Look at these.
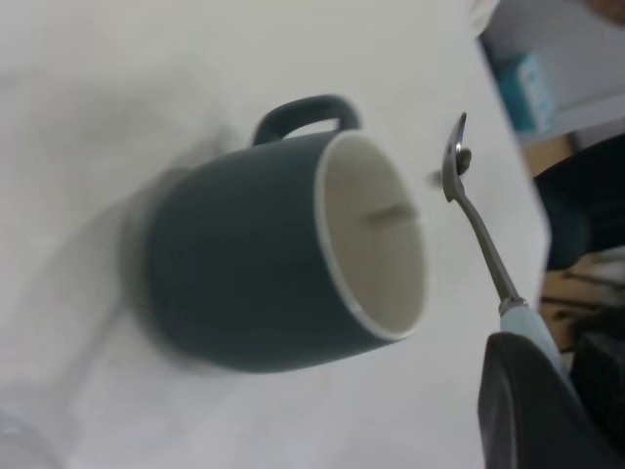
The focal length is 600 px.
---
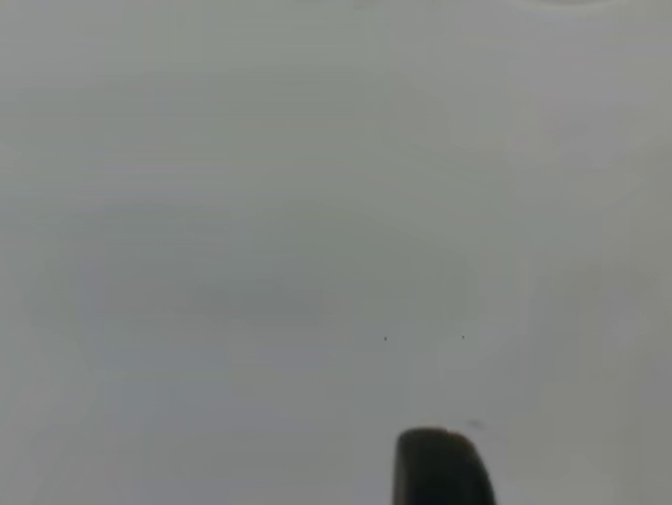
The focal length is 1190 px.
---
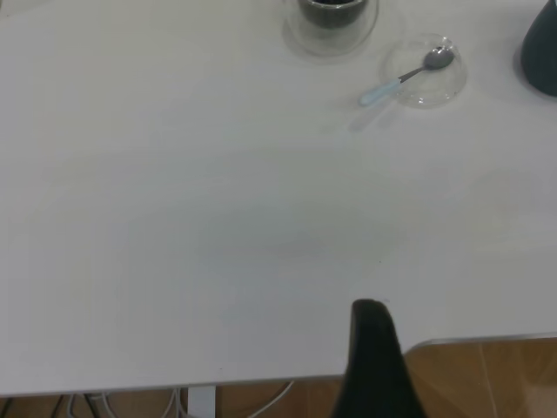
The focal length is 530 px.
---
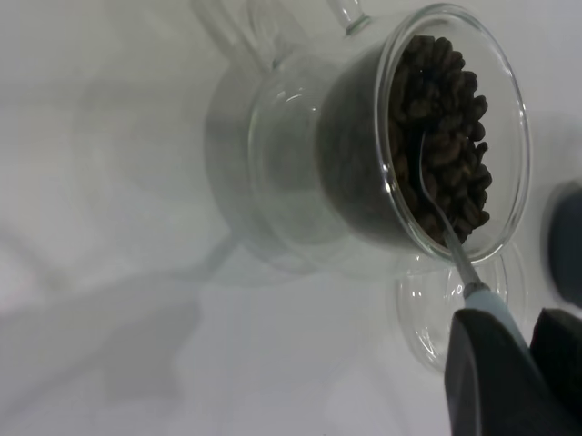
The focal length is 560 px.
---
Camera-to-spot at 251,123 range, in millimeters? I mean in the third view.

565 millimeters

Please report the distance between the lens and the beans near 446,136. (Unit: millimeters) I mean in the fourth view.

200 millimeters

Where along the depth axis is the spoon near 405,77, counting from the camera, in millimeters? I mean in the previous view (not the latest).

583 millimeters

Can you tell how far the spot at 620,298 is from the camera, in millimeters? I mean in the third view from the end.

510 millimeters

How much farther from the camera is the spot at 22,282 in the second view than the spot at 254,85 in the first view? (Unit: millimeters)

145 millimeters

